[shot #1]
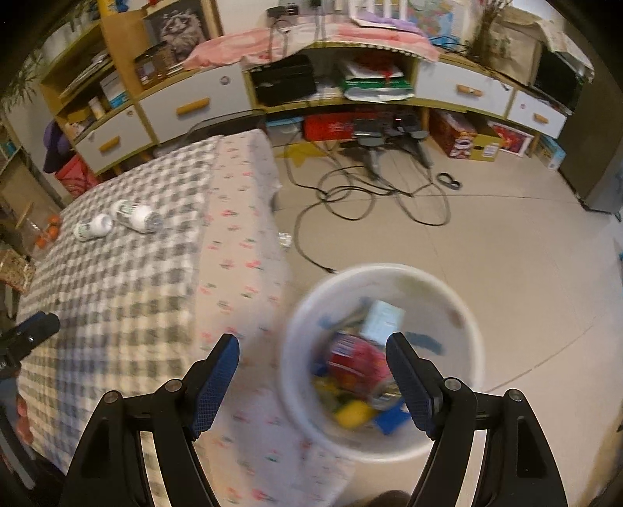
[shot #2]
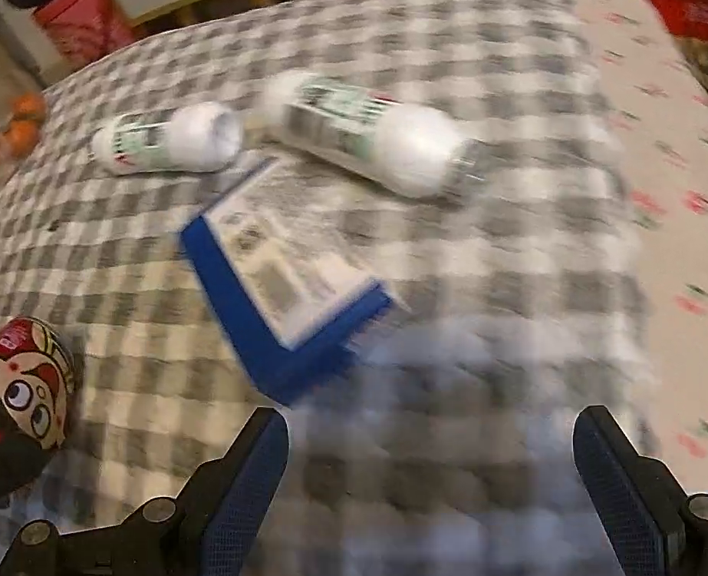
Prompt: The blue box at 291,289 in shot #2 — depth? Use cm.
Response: 16.2

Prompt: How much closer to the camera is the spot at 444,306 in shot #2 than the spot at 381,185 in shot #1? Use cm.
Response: 52.8

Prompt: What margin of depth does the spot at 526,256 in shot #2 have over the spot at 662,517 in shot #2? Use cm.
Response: 10.4

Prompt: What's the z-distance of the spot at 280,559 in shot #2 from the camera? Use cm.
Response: 14.3

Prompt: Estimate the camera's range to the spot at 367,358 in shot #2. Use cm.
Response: 16.8

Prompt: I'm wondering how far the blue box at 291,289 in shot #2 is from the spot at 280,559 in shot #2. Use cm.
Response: 9.4

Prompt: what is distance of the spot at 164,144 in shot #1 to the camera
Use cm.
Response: 66.6

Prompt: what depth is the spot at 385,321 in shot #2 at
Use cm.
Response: 15.9

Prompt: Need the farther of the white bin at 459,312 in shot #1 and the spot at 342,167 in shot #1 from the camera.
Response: spot at 342,167 in shot #1

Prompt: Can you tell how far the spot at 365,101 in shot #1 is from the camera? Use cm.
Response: 60.7

